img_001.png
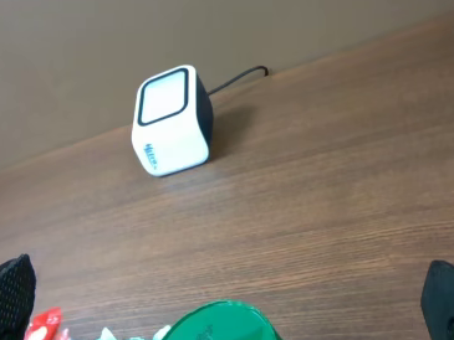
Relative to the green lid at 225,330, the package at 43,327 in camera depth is farther.
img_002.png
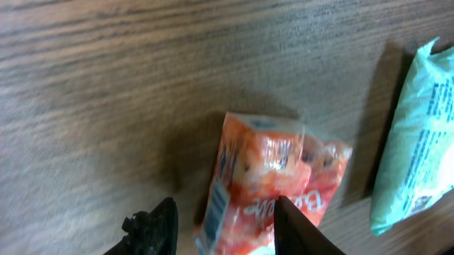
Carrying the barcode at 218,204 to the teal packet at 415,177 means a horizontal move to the right in the frame.
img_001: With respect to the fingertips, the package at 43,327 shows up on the left side of the frame.
